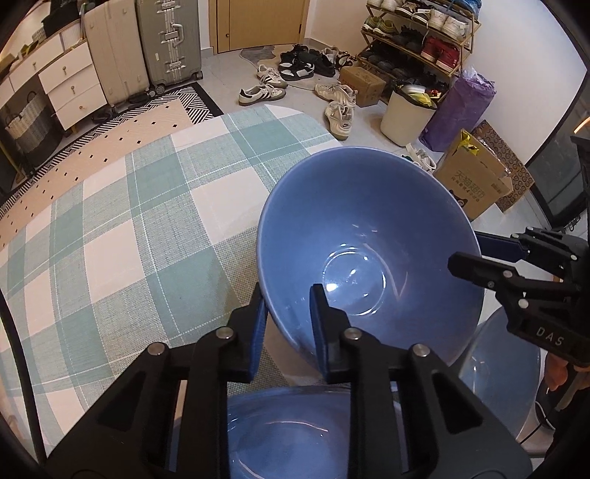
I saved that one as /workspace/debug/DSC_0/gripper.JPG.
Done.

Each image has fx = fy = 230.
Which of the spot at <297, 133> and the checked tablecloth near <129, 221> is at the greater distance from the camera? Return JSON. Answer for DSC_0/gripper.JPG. {"value": "spot at <297, 133>"}
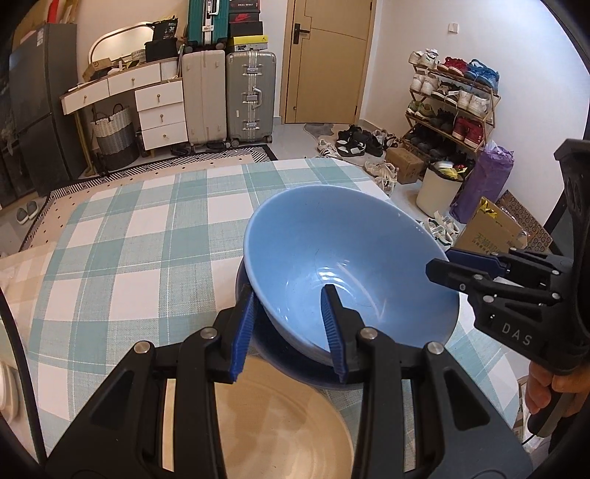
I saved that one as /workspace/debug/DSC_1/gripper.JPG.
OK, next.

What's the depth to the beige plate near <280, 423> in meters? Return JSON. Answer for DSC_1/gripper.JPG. {"value_m": 0.18}
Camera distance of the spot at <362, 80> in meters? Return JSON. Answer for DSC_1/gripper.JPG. {"value_m": 2.39}
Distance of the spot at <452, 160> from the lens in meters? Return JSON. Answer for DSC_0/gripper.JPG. {"value_m": 0.90}
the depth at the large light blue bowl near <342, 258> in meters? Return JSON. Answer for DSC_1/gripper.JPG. {"value_m": 0.25}
